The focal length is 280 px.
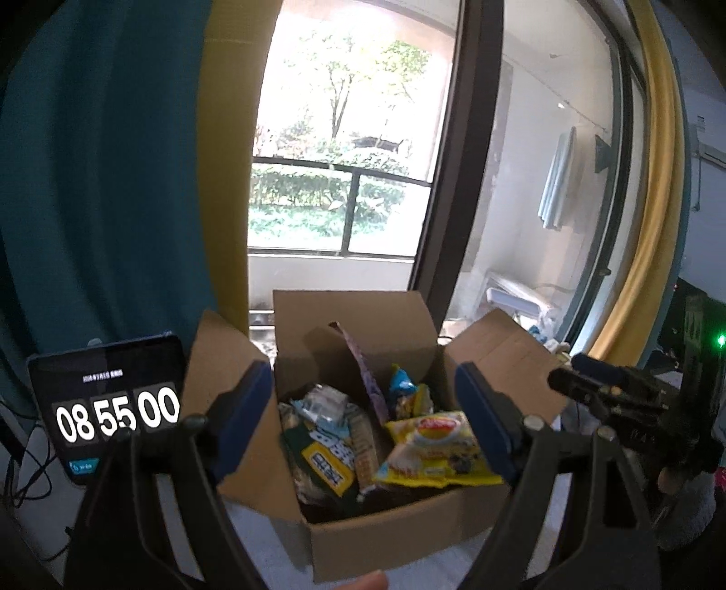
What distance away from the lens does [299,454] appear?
9.29 inches

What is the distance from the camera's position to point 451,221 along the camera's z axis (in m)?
0.463

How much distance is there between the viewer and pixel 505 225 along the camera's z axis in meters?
2.059

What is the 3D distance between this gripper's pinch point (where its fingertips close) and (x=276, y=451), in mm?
155

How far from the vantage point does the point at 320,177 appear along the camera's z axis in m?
1.705

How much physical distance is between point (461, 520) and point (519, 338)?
271mm

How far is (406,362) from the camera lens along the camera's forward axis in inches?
17.02

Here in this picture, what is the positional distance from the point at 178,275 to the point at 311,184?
1.633 metres

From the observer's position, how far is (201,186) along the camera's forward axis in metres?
0.206

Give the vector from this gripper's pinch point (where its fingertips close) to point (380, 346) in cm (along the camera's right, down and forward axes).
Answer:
(2.9, 4.2, 28.0)

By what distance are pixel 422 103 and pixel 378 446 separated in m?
2.165

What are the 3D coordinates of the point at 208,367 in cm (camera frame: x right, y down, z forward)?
(-13.3, 6.4, 21.0)

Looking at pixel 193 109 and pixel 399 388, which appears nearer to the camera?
pixel 193 109

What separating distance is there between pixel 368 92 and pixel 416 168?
0.688m

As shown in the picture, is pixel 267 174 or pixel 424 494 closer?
pixel 424 494

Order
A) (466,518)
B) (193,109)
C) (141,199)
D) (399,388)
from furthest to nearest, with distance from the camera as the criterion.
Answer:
1. (399,388)
2. (466,518)
3. (141,199)
4. (193,109)

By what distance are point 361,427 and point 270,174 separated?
1670 mm

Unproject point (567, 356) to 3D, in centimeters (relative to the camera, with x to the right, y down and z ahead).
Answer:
(44.8, 13.4, 47.0)

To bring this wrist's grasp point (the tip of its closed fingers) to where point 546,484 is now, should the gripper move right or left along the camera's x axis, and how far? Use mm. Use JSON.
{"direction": "right", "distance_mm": 47}

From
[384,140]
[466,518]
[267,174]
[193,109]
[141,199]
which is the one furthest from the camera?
[384,140]

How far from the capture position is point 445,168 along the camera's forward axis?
0.441m

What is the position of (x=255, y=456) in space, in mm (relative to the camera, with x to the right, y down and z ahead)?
(-85, 130, 185)

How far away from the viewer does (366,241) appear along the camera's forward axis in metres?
2.058

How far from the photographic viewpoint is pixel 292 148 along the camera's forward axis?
154.7 cm

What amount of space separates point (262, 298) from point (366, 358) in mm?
1588

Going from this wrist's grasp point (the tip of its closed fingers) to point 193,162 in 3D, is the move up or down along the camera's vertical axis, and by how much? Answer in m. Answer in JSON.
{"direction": "up", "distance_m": 0.148}
